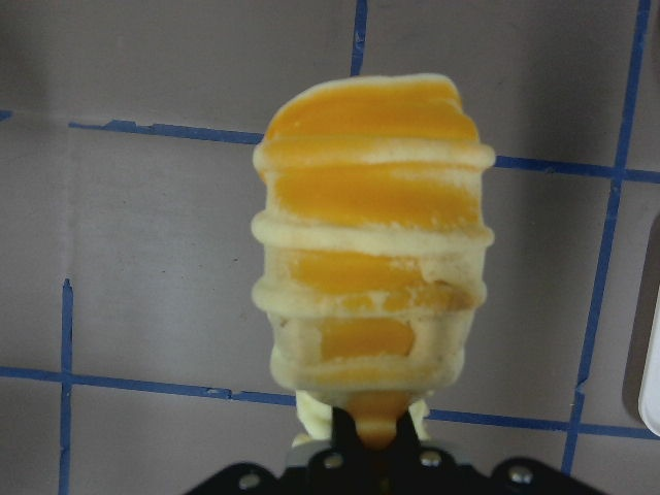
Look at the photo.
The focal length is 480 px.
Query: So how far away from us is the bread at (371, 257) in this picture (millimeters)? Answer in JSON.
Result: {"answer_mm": 139}
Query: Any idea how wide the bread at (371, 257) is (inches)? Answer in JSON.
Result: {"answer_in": 2.7}
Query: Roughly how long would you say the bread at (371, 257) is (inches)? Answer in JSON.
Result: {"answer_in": 4.3}
